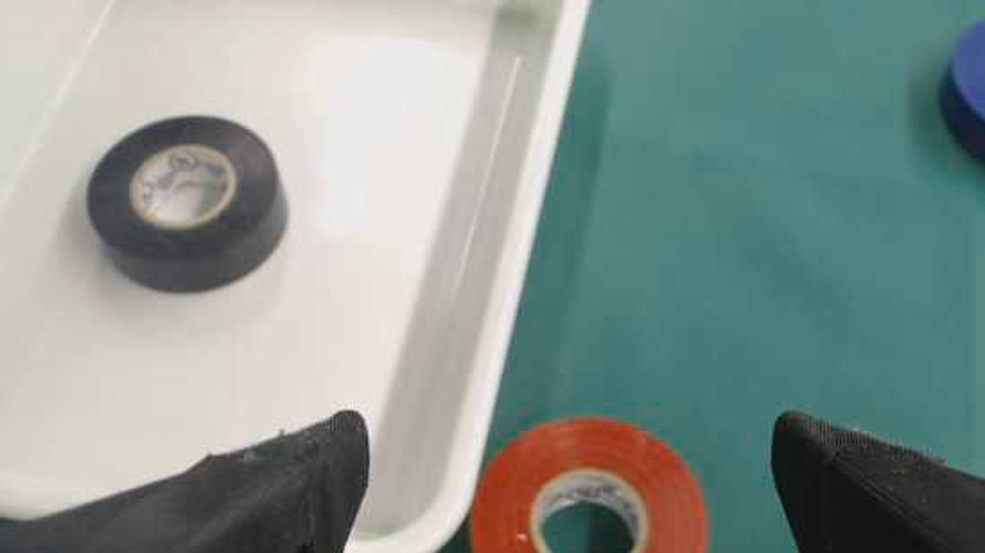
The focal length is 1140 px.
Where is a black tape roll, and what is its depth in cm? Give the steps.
Pixel: (185, 196)
Opposite edges: (97, 230), (278, 178)
Size in pixels = sqrt((278 - 97)^2 + (230 - 178)^2) = 188 px
Real size: about 6.5 cm
Depth = focal length * real size / size in pixels = 1140 * 6.5 / 188 = 39.4 cm
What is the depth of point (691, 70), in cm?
47.3
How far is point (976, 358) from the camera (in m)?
0.410
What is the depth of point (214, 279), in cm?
40.5
